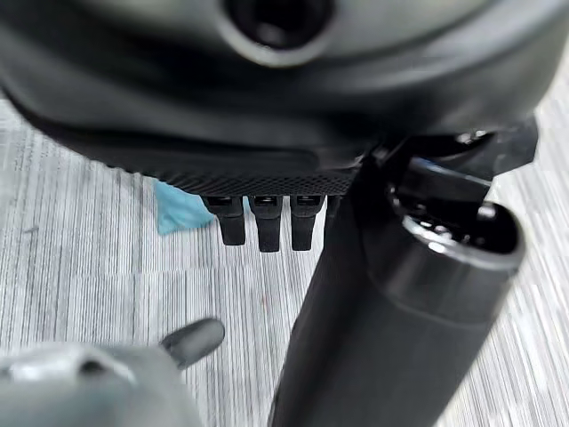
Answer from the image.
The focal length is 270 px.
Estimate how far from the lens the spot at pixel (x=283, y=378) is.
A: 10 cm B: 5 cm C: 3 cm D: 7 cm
A
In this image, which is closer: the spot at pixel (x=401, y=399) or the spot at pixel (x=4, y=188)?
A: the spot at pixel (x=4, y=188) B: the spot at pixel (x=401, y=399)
B
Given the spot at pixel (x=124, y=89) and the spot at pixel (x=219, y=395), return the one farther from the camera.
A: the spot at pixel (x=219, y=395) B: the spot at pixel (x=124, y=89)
A
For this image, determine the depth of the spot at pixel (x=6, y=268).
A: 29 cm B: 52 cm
B
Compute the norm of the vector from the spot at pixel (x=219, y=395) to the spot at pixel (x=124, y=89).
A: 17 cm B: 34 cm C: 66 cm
C
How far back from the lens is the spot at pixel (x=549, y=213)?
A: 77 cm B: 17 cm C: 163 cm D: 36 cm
A
